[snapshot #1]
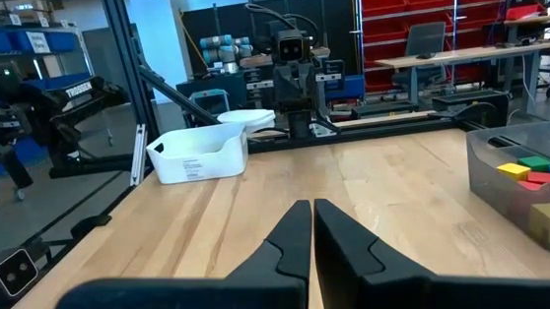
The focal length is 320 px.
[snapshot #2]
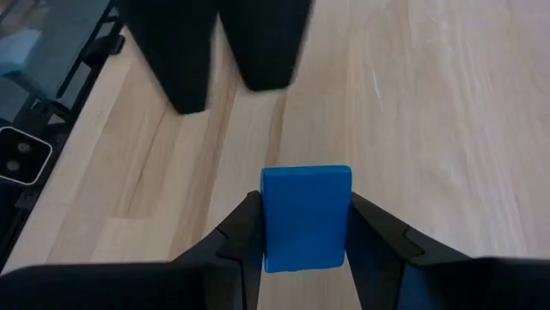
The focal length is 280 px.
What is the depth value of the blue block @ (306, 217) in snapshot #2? I'd estimate 0.09 m.
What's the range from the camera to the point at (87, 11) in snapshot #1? I'd say 4.08 m.
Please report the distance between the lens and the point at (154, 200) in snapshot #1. The depth is 0.59 m.
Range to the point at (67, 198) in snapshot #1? I'd estimate 2.95 m.
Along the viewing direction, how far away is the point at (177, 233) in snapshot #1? About 0.47 m from the camera.
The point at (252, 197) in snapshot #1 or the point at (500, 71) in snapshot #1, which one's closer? The point at (252, 197) in snapshot #1, I think.
